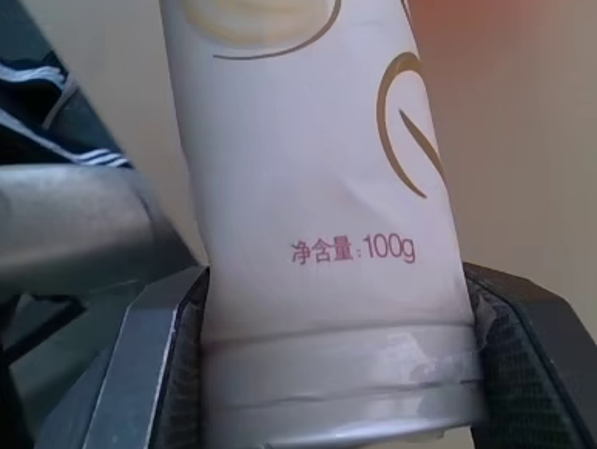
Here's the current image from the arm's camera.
**How far from the camera would you say the spot at x=198, y=324 is?**
I'd estimate 83 mm.

**How far from the camera would you say the spot at x=221, y=68 is?**
I'd estimate 91 mm.

**How far from the camera would you say the spot at x=290, y=263 is?**
I'd estimate 80 mm.

**How far from the camera would you say the spot at x=273, y=128 is?**
I'd estimate 86 mm.

**How far from the camera would you say the spot at x=48, y=31 is?**
I'd estimate 236 mm.

**How far from the camera would you say the spot at x=329, y=300 is?**
I'd estimate 77 mm.

**What's the distance from my viewpoint to the spot at x=224, y=341?**
Depth: 80 mm.

